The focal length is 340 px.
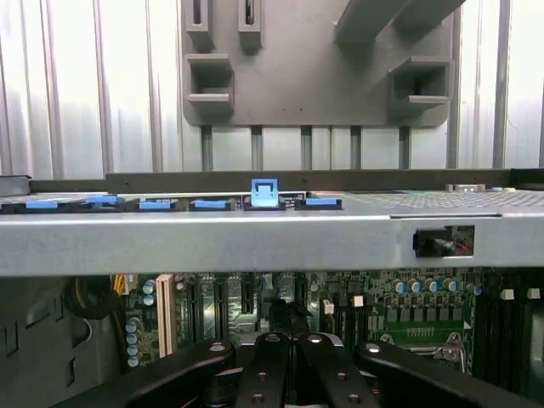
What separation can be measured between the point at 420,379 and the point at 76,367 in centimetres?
20.6

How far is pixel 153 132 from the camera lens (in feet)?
0.86

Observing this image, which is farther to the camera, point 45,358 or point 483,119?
point 483,119

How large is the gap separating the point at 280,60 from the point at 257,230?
0.20 m

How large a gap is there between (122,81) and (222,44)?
0.271 feet

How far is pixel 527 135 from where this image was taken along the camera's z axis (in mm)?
272

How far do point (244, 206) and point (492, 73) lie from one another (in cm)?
25.9

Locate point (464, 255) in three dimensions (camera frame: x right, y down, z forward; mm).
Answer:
(61, 15, 105)

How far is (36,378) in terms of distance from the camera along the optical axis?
169mm

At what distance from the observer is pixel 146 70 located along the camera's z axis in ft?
0.85

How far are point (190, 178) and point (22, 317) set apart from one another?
13.3cm

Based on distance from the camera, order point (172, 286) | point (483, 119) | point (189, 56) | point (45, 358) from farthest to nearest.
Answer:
point (483, 119) → point (172, 286) → point (189, 56) → point (45, 358)

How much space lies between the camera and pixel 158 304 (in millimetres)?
246

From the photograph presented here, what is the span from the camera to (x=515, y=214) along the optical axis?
10.5 centimetres

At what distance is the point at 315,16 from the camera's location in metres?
0.25

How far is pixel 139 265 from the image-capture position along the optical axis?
0.10 meters

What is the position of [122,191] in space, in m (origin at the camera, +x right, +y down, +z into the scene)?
(-0.113, -0.012, 0.253)

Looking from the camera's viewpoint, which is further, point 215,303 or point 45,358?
point 215,303

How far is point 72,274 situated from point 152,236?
27mm

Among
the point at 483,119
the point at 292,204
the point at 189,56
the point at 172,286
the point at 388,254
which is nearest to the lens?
the point at 388,254

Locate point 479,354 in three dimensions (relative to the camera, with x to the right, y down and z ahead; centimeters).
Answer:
(16.7, 11.7, 26.6)

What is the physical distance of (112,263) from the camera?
0.10 meters

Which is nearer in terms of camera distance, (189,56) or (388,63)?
(189,56)
